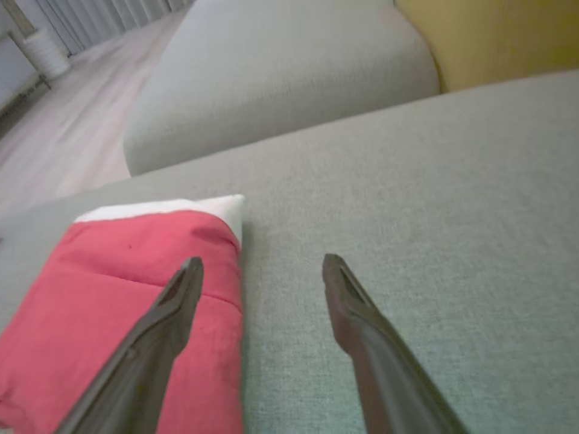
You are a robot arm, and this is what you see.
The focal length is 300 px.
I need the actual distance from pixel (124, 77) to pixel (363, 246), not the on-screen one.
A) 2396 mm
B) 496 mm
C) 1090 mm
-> A)
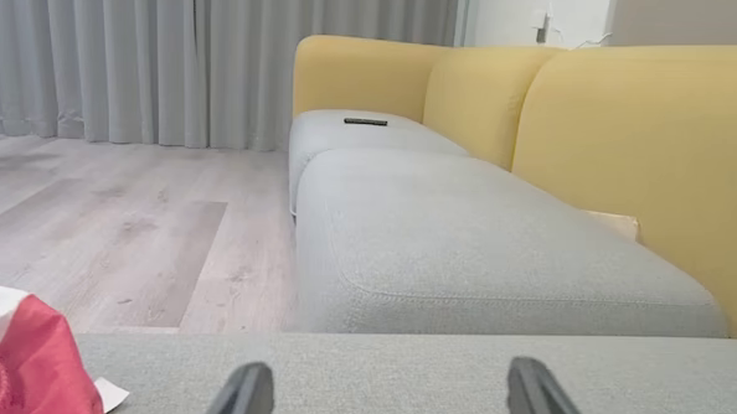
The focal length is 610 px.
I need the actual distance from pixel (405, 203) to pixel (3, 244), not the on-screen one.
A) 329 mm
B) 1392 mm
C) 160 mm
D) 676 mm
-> B)
